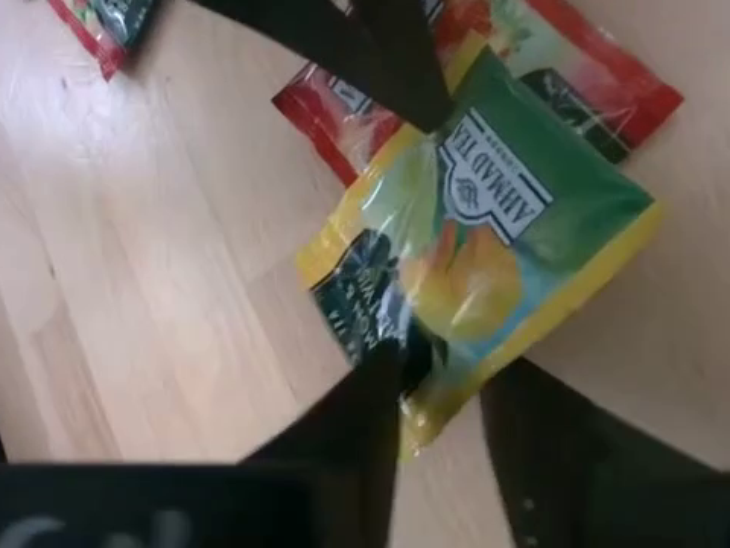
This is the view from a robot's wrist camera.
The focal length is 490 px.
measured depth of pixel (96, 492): 4 centimetres
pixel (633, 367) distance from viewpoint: 10 centimetres
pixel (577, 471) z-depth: 6 centimetres
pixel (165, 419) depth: 18 centimetres
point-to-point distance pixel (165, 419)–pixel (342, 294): 10 centimetres
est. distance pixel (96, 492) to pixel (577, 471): 5 centimetres
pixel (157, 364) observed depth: 18 centimetres
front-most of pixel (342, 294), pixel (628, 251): pixel (628, 251)
